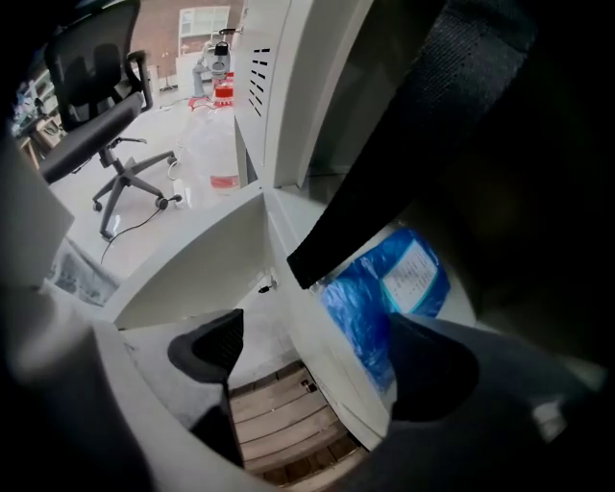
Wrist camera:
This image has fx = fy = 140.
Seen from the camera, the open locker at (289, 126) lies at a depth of 80 mm.
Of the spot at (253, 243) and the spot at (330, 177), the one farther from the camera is the spot at (253, 243).
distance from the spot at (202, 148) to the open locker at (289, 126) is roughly 461 mm
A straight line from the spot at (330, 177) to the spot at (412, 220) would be 128 mm long.
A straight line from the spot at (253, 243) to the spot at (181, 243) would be 129 mm long.
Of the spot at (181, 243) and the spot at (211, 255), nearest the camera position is the spot at (181, 243).
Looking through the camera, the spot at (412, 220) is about 173 mm away.
